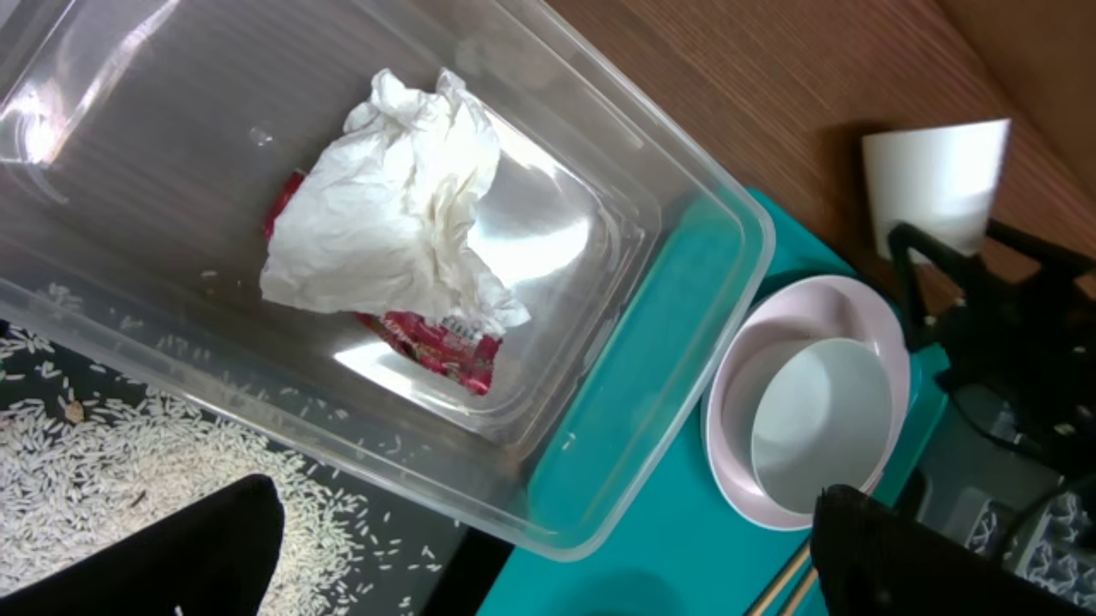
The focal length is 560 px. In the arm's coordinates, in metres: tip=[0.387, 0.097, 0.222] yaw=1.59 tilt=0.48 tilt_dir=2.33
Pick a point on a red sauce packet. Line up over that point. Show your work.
Red sauce packet: pixel (451, 349)
Where the gripper would land: (408, 326)
Offset right in the picture ~ 0.021 m
Offset up in the picture ~ -0.013 m
Picture right, in the arm's axes = (cos(yaw), sin(yaw)) = (cos(1.59), sin(1.59)) = (-0.019, 1.000)
Picture up, in the arm's axes = (-sin(yaw), cos(yaw)) = (-1.000, -0.019)
Move = offset right * picture right + offset up * picture up = 0.021 * (-0.019, 1.000) + (-0.013) * (-1.000, -0.019) = (0.013, 0.021) m
Target = tip + move = (0.387, 0.097) + (0.013, 0.021) = (0.400, 0.118) m
Distance to move = sqrt(0.013**2 + 0.021**2) = 0.025 m
Lined up before moving (within 0.02 m)? 0.025 >= 0.02, so no
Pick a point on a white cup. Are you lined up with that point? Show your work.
White cup: pixel (934, 165)
Where the gripper would land: (408, 326)
Offset right in the picture ~ 0.310 m
Offset up in the picture ~ 0.090 m
Picture right, in the arm's axes = (cos(yaw), sin(yaw)) = (cos(1.59), sin(1.59)) = (-0.019, 1.000)
Picture up, in the arm's axes = (-sin(yaw), cos(yaw)) = (-1.000, -0.019)
Move = offset right * picture right + offset up * picture up = 0.310 * (-0.019, 1.000) + 0.090 * (-1.000, -0.019) = (-0.096, 0.308) m
Target = tip + move = (0.387, 0.097) + (-0.096, 0.308) = (0.291, 0.405) m
Distance to move = sqrt((-0.096)**2 + 0.308**2) = 0.323 m
Lined up (within 0.02 m)? 0.323 >= 0.02, so no
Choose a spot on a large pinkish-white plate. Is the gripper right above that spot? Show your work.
Large pinkish-white plate: pixel (827, 307)
Where the gripper would land: (408, 326)
Offset right in the picture ~ 0.295 m
Offset up in the picture ~ -0.005 m (measured parallel to the ground, though from here the point appears above the landing spot)
Picture right, in the arm's axes = (cos(yaw), sin(yaw)) = (cos(1.59), sin(1.59)) = (-0.019, 1.000)
Picture up, in the arm's axes = (-sin(yaw), cos(yaw)) = (-1.000, -0.019)
Move = offset right * picture right + offset up * picture up = 0.295 * (-0.019, 1.000) + (-0.005) * (-1.000, -0.019) = (-0.001, 0.295) m
Target = tip + move = (0.387, 0.097) + (-0.001, 0.295) = (0.386, 0.392) m
Distance to move = sqrt((-0.001)**2 + 0.295**2) = 0.295 m
Lined up (within 0.02 m)? 0.295 >= 0.02, so no
